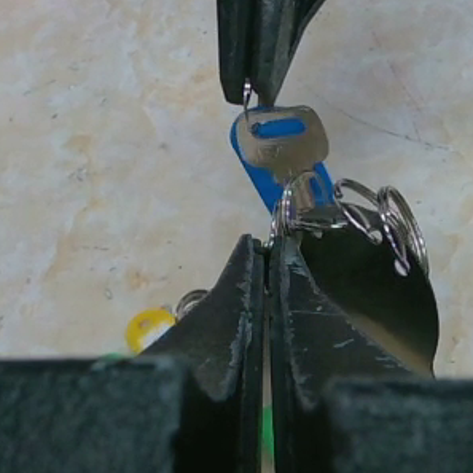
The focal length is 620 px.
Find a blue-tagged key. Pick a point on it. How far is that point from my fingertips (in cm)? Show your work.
Where the fingertips would meet: pixel (270, 254), depth: about 14.9 cm
Blue-tagged key: pixel (281, 142), depth: about 16.2 cm
Ahead = object depth - fingertip depth = 16.2 - 14.9 = 1.3 cm
Right of the fingertips: about 0.3 cm
Down from the fingertips: about -2.7 cm
Straight-line distance = sqrt(ahead^2 + right^2 + down^2) = sqrt(1.3^2 + 0.3^2 + (-2.7)^2) = 3.0 cm
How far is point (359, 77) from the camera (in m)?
0.332
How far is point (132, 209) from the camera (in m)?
0.321
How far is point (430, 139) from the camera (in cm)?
29.2
